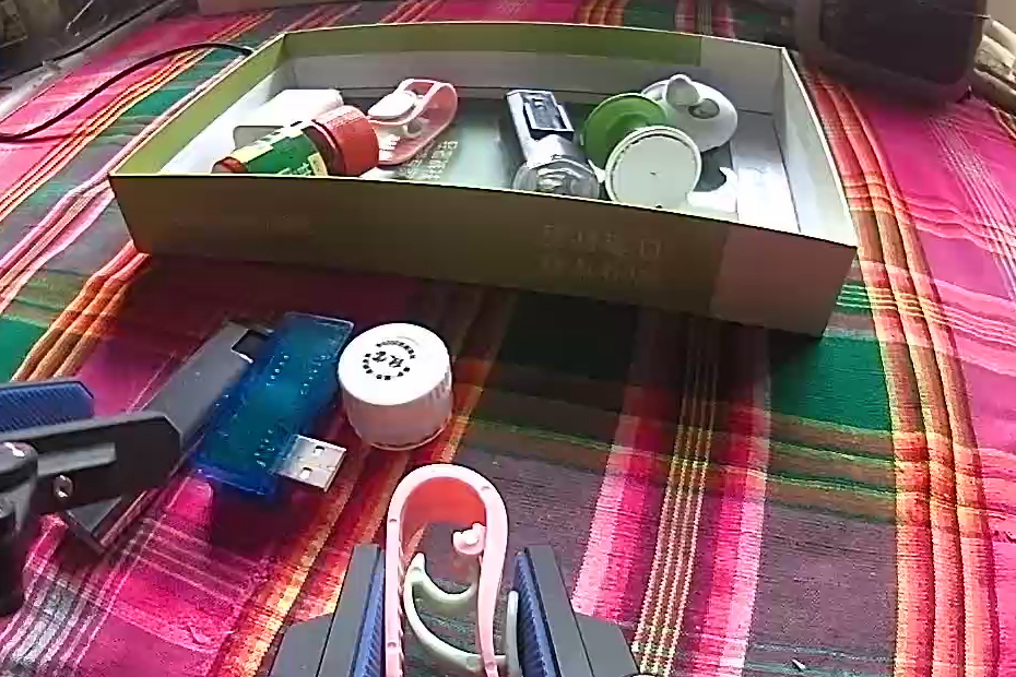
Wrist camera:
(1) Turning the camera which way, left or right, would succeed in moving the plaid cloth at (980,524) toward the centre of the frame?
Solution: right
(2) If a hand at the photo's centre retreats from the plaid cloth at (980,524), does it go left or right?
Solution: left
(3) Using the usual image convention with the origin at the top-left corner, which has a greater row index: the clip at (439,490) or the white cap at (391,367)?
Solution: the clip
